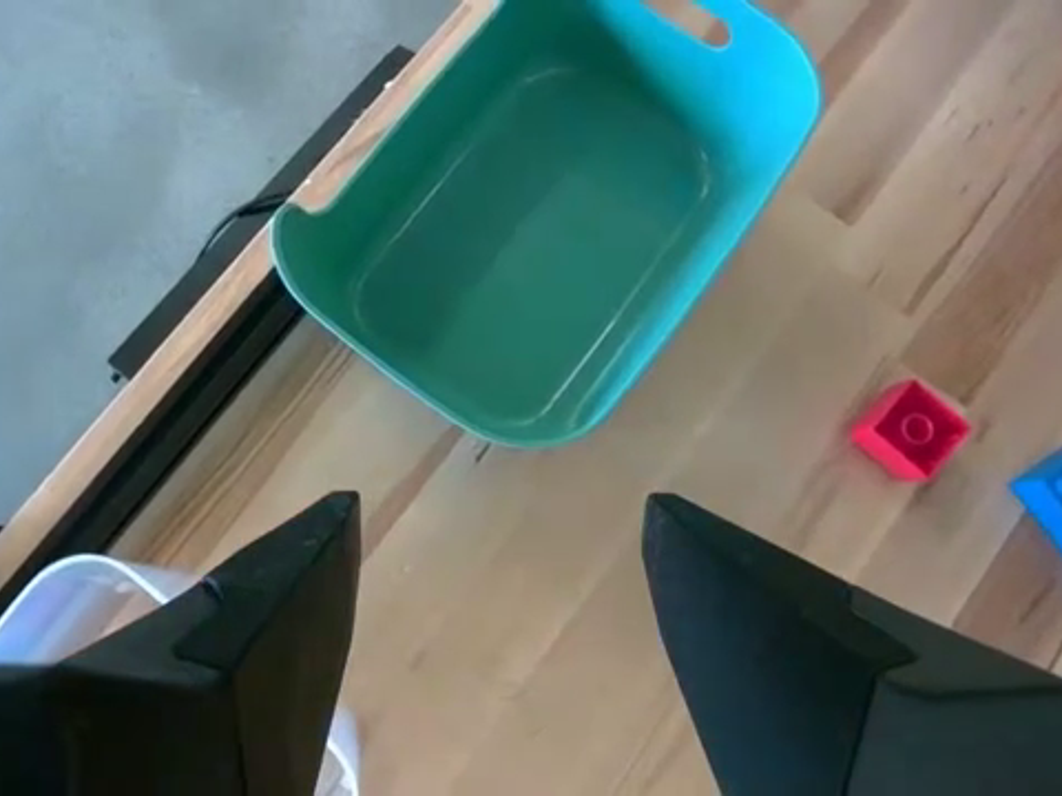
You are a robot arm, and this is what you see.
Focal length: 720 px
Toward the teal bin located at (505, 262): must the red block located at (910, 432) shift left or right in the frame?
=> left
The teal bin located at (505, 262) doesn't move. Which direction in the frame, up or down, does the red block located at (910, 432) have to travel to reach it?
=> up
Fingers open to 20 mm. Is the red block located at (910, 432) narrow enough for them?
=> no
